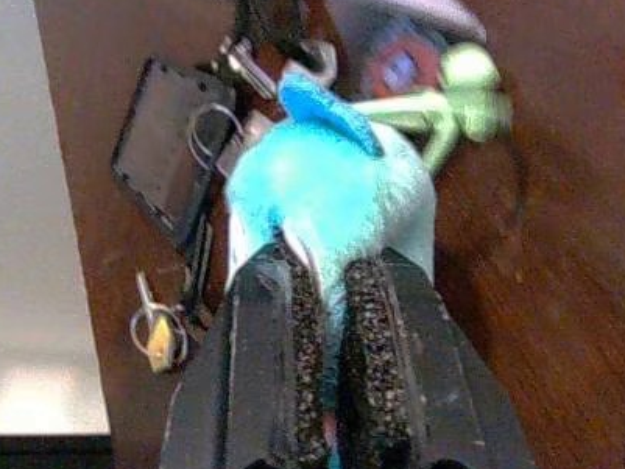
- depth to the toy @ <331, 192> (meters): 0.10
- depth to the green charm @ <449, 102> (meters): 0.15
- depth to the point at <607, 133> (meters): 0.13
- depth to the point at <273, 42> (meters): 0.21
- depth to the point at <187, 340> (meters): 0.24
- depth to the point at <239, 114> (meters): 0.23
